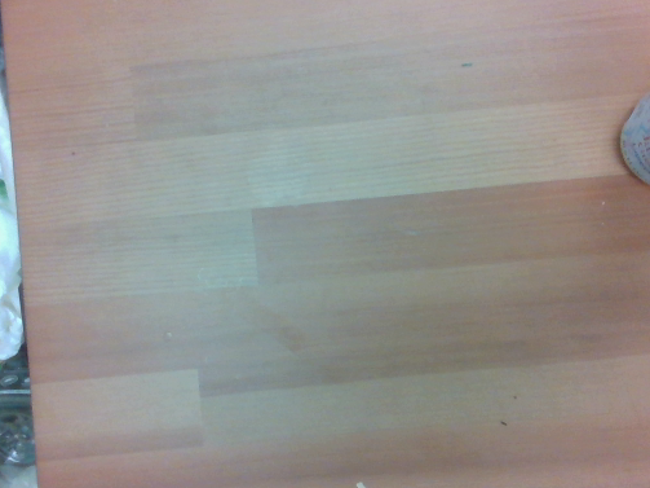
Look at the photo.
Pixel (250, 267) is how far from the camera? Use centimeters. 43 centimeters from the camera.
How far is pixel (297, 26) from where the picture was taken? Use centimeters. About 43 centimeters.
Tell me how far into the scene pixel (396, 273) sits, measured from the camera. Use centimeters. 43 centimeters, roughly.
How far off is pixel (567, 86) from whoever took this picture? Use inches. Maybe 17 inches.
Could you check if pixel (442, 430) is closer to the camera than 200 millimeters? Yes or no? no
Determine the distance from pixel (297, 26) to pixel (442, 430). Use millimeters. I'd say 233 millimeters.
